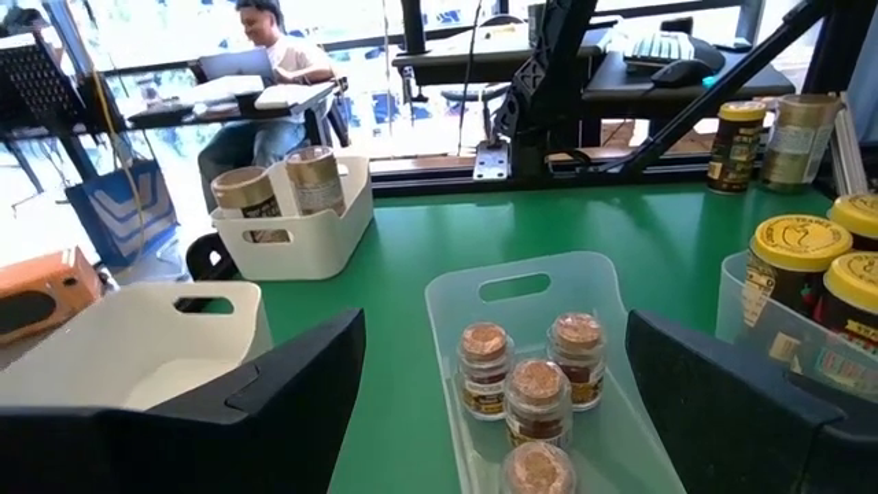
Is it accurate to tell a viewer of this photo that the yellow-lidded jar seen at column 855, row 207 sits on the left side of the round tan-lidded spice jar seen at column 486, row 342? Answer: no
Always grabbing the leftmost remaining item in view, which of the yellow-lidded jar seen at column 855, row 207 or the round tan-lidded spice jar seen at column 486, row 342 gets picked second? Answer: the yellow-lidded jar
